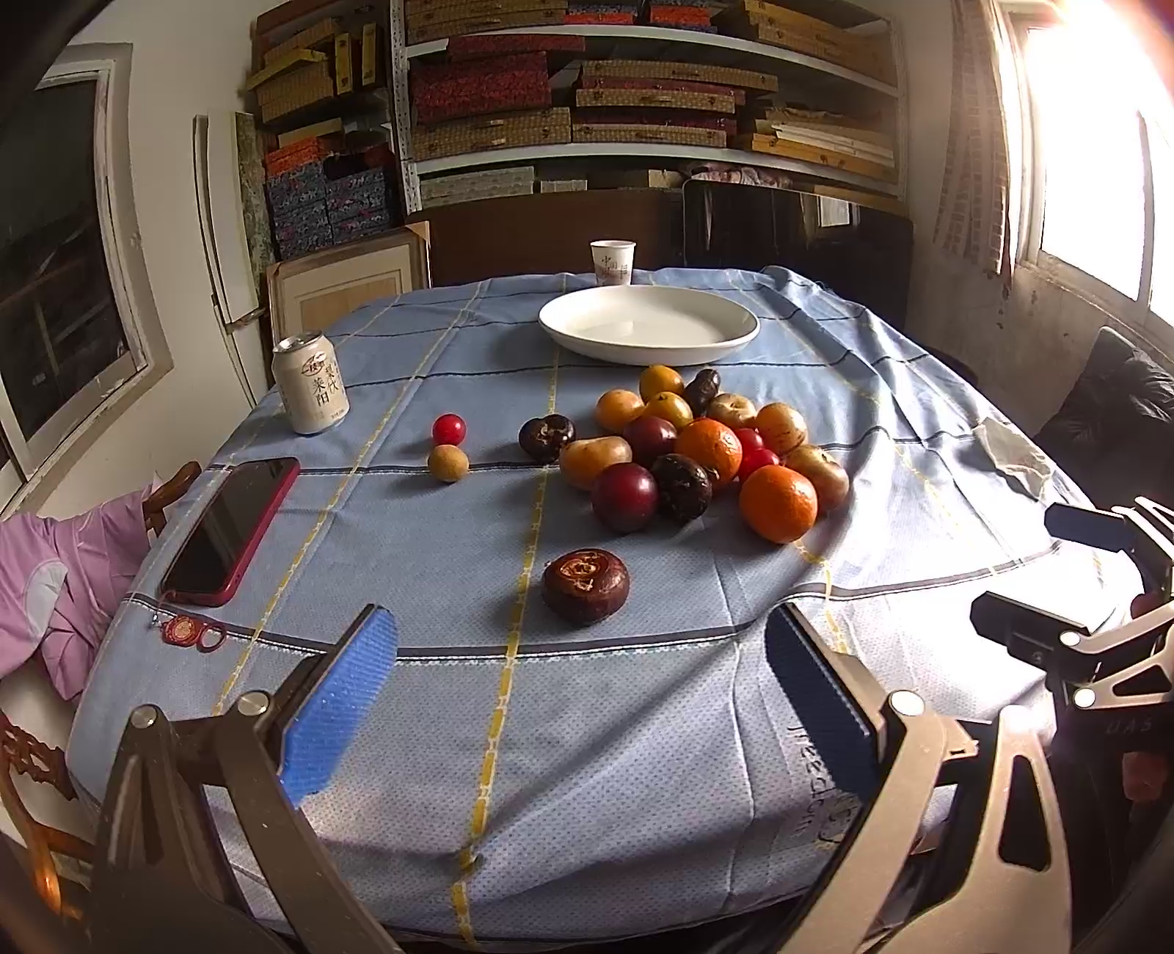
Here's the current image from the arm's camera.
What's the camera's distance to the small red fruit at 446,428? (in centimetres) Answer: 34 cm
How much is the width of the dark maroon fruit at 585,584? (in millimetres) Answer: 40 mm
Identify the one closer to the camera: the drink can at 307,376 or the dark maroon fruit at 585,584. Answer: the dark maroon fruit
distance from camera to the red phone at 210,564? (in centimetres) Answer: 24 cm
